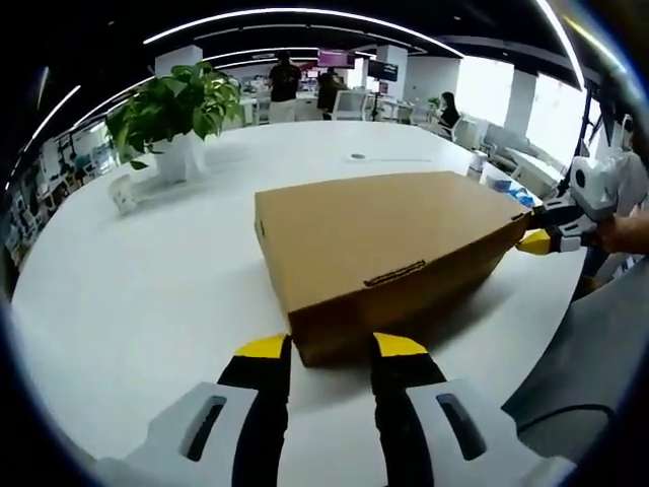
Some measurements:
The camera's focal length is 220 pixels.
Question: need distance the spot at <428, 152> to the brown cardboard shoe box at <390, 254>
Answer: Approx. 0.72 m

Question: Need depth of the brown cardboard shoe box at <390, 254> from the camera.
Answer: Approx. 0.12 m

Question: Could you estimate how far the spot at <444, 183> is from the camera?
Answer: Approx. 0.22 m

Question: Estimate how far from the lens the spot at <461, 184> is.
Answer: Approx. 0.23 m

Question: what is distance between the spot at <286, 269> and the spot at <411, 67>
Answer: Approx. 7.69 m

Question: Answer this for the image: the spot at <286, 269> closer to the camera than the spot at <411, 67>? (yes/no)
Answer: Yes

